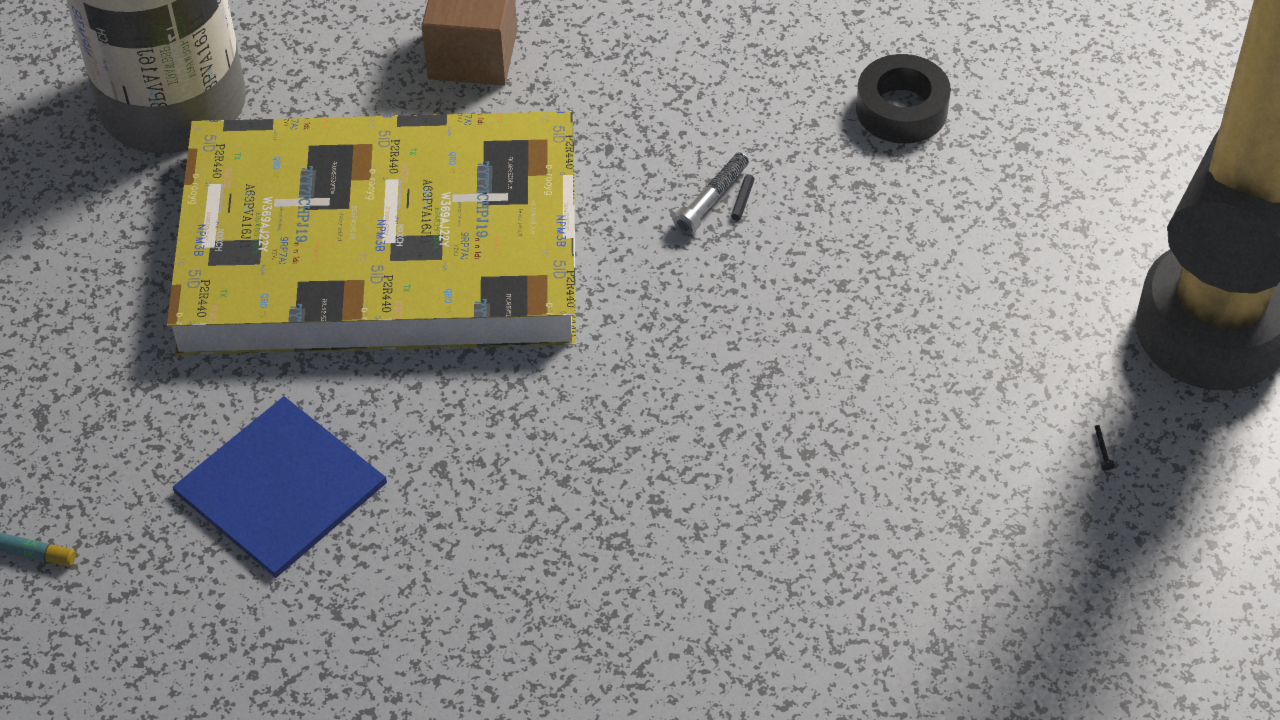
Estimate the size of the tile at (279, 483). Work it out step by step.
Real size ~ 7.9 cm
Opposite edges: (223, 532), (335, 437)
Size in the image = sqrt((335 - 223)**2 + (532 - 437)**2) = 147 px
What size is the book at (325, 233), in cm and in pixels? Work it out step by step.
Real size ~ 22.0 cm
Opposite edges: (177, 238), (574, 227)
Size in the image = sqrt((574 - 177)**2 + (238 - 227)**2) = 397 px
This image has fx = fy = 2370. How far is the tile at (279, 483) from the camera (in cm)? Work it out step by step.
Distance = focal length * real size / size in the image = 2370 * 7.9 / 147 = 127.4 cm
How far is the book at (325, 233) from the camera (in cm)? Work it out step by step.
Distance = focal length * real size / size in the image = 2370 * 22.0 / 397 = 131.3 cm
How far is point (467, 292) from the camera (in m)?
1.288
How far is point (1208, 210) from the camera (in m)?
1.180
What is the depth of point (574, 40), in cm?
144.0
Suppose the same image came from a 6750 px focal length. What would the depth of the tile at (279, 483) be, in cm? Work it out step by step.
Distance = focal length * real size / size in the image = 6750 * 7.9 / 147 = 362.8 cm
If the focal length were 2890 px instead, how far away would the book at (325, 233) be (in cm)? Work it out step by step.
Distance = focal length * real size / size in the image = 2890 * 22.0 / 397 = 160.2 cm
